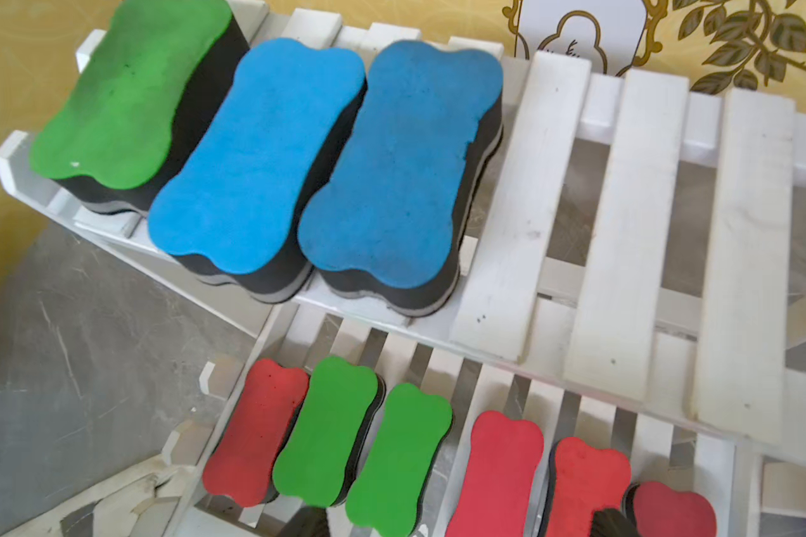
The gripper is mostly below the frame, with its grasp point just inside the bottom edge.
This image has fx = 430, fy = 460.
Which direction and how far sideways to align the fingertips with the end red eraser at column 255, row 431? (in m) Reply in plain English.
The arm's lateral step to align the jaws with the end red eraser at column 255, row 431 is 0.109 m to the left.
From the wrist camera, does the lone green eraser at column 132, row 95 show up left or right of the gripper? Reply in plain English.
Horizontally, the lone green eraser at column 132, row 95 is offset from the gripper to the left.
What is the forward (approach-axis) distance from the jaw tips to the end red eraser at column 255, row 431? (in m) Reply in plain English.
The forward distance from the fingertips along the gripper's pointing direction to the end red eraser at column 255, row 431 is 0.114 m.
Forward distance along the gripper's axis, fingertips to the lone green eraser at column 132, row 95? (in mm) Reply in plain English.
In the pointing direction, the distance still to close between the jaws and the lone green eraser at column 132, row 95 is 72 mm.
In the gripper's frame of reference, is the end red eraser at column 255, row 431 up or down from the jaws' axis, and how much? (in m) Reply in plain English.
The gripper's vertical error to the end red eraser at column 255, row 431, expressed in its own frame, is 0.083 m down.
